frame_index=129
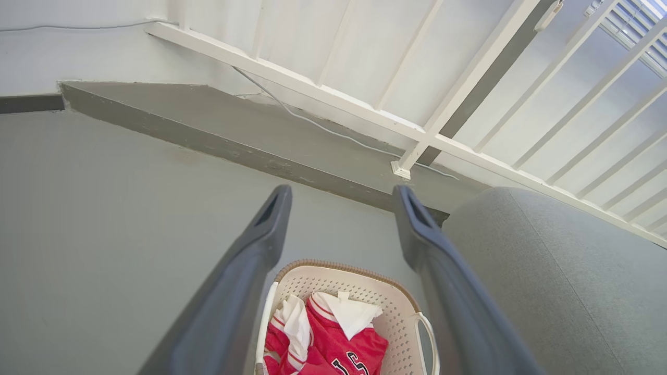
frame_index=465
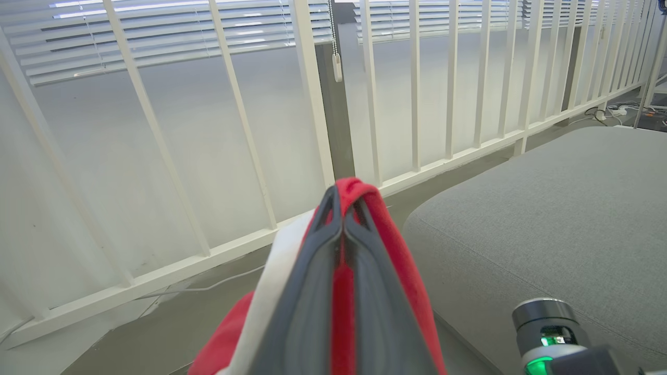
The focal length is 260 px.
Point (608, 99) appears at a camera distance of 172.8 cm.
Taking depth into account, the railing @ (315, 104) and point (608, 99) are 230.4 cm apart.
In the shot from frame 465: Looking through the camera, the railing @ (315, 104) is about 71.5 cm away.
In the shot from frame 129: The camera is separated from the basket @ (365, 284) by 50.3 cm.
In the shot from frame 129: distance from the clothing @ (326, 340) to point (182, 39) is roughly 78.4 cm
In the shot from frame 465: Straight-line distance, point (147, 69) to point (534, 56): 152.5 cm.
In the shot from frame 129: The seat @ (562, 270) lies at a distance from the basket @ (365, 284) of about 36.2 cm.
